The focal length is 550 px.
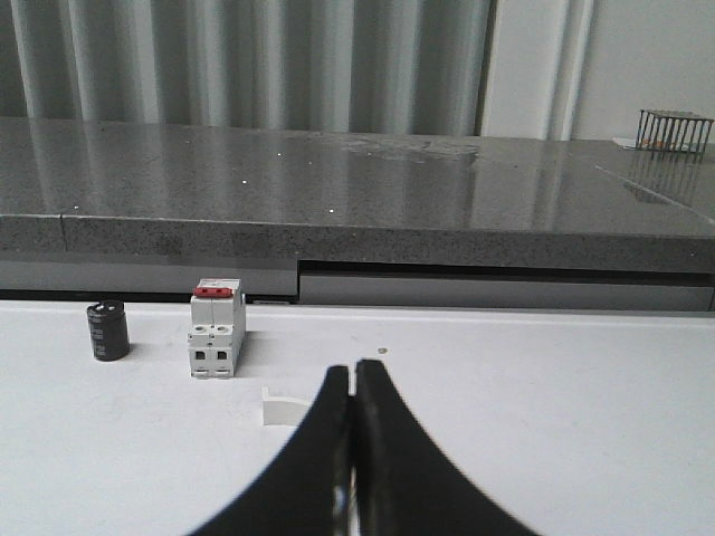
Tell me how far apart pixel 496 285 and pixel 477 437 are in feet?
0.76

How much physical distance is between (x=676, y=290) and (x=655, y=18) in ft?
2.25

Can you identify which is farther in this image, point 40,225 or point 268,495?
point 40,225

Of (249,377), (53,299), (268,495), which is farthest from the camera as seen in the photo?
(53,299)

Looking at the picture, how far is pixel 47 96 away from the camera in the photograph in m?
1.07

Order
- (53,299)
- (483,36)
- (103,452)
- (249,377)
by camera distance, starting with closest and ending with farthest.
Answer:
(103,452) < (249,377) < (53,299) < (483,36)

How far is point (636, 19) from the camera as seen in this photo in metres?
1.04

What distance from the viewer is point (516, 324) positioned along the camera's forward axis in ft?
1.91

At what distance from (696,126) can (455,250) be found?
0.76m

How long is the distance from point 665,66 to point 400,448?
123.3cm

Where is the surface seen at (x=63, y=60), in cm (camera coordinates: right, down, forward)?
(-55.9, -37.3, 106.7)

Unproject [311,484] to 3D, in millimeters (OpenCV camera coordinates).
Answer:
(-5, 29, 71)

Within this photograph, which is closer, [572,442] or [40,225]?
[572,442]

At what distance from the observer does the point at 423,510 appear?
0.213ft

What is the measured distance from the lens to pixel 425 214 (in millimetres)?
604

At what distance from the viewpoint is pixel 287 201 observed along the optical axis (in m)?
0.64

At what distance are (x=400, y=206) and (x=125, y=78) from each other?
0.72 metres

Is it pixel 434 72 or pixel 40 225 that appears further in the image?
pixel 434 72

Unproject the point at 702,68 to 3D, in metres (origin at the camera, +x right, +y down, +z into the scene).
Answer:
(0.683, -0.366, 1.088)

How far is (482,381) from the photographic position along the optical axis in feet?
1.58

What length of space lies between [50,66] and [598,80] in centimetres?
105.6

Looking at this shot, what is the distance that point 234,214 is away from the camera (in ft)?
1.90

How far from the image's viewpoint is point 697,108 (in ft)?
3.67
